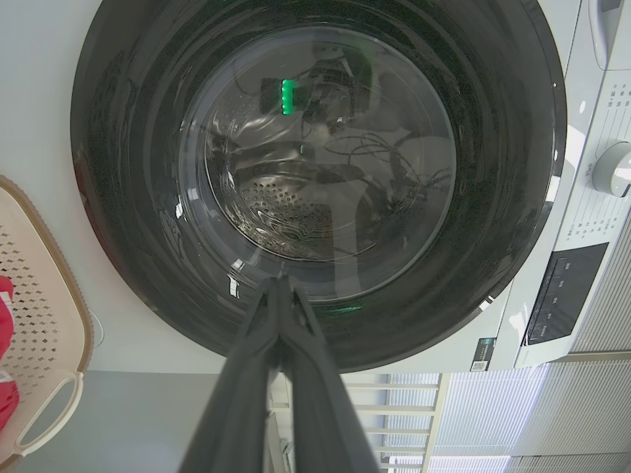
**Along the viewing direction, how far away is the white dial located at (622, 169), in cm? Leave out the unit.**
30.2

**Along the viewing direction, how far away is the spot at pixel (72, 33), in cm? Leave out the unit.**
26.1

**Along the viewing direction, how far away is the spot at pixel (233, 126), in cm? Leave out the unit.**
32.7

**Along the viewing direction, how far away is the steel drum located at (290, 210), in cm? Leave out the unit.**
37.3

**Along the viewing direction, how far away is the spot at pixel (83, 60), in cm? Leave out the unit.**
24.6

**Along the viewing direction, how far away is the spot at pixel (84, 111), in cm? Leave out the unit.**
26.4

